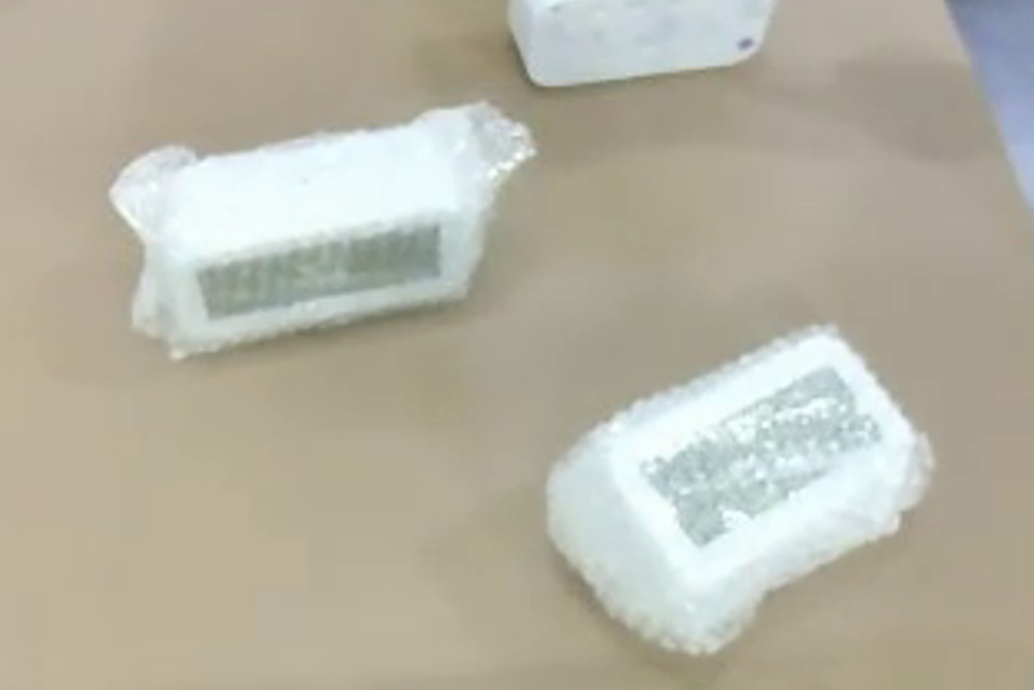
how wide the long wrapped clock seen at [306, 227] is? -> approx. 8.7 centimetres
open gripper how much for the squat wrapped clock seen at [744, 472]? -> approx. 8.8 centimetres
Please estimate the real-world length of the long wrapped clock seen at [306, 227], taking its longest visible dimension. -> approx. 15.2 centimetres
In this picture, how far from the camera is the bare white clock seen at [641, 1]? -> approx. 59.7 centimetres
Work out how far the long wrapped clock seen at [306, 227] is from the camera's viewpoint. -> approx. 49.9 centimetres
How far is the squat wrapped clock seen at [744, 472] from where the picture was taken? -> approx. 46.8 centimetres
